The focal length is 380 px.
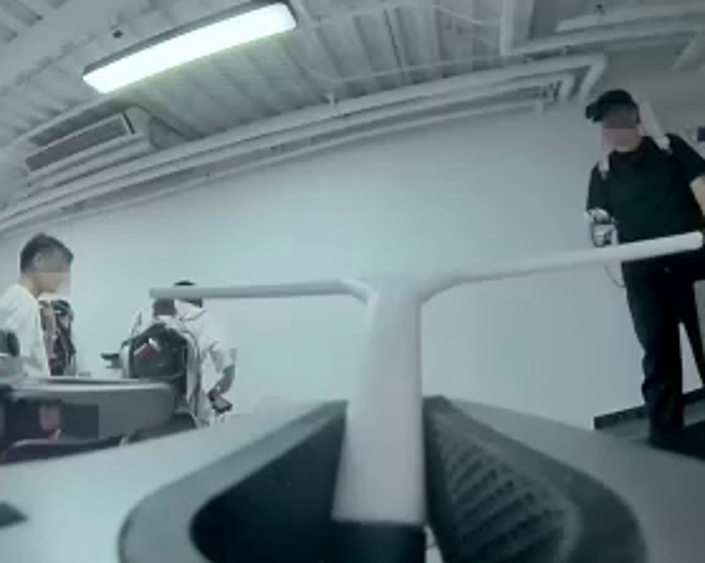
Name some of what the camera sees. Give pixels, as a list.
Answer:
- blade (448, 284)

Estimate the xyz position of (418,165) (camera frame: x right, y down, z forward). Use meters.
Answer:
(0.459, -0.809, 2.538)

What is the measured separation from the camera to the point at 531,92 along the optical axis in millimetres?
2267

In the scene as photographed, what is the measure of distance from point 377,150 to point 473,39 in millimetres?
1025

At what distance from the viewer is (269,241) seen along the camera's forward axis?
279.5cm

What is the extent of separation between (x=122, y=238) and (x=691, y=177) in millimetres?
4046

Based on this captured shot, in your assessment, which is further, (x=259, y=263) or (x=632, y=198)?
(x=259, y=263)

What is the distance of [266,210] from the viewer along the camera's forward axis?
2.817 m

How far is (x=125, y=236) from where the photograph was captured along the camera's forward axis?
3.171 m

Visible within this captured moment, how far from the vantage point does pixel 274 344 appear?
2712 mm

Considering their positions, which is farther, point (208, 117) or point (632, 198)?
point (208, 117)

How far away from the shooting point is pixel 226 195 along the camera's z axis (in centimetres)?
292.1

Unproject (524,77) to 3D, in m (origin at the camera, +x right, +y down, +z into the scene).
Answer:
(1.101, -1.288, 2.051)

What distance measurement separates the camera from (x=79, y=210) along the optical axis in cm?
326.5

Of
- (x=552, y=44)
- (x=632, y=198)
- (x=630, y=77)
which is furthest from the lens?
(x=630, y=77)

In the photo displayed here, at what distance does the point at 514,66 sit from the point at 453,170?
0.802m

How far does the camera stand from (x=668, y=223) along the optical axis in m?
1.330

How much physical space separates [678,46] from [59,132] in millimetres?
4875
